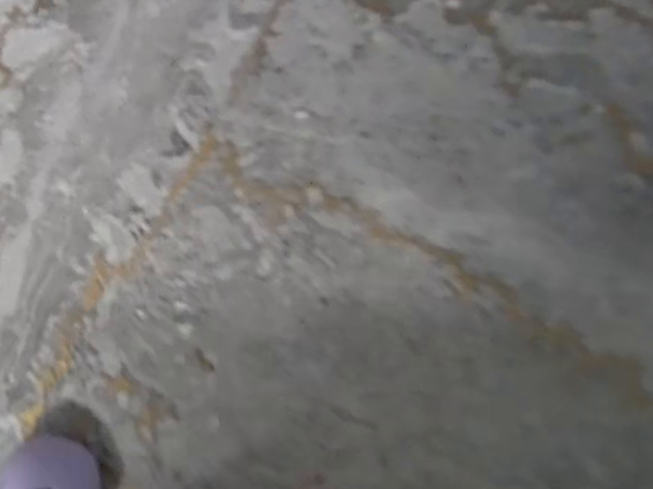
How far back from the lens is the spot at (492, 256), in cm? Roughly 10.7 cm.
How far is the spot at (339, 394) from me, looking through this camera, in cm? The spot at (339, 394) sits about 10.2 cm away.
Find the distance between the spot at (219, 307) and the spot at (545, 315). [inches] About 1.9 in.
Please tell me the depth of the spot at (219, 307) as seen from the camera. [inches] The camera is 3.9 in from the spot at (219, 307).
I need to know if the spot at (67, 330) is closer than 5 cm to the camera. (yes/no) No.
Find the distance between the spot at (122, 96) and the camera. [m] About 0.100 m from the camera.
